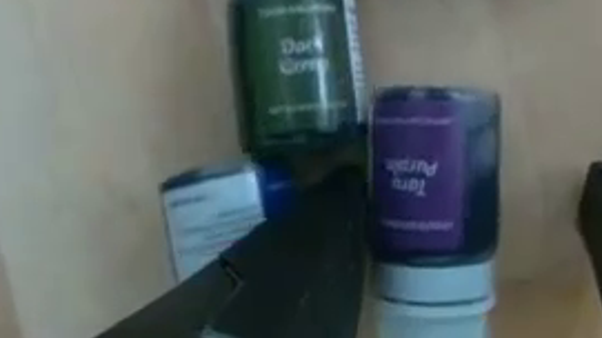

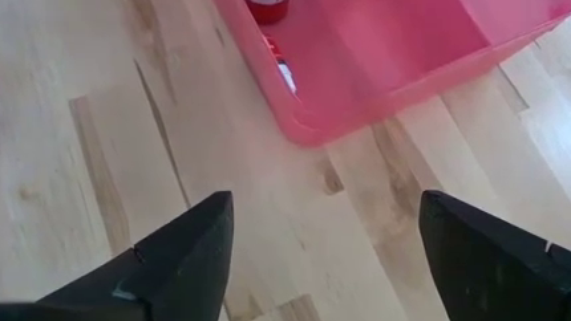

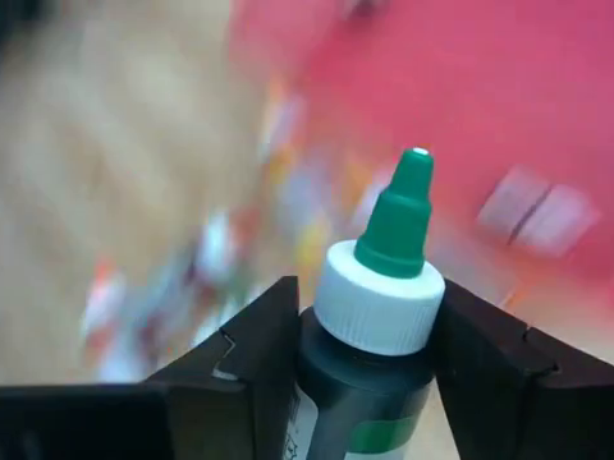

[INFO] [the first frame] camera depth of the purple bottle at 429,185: 9.2 centimetres
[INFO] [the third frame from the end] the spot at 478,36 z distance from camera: 10.7 centimetres
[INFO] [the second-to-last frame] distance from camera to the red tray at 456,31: 30.2 centimetres
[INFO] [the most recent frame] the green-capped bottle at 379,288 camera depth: 8.2 centimetres
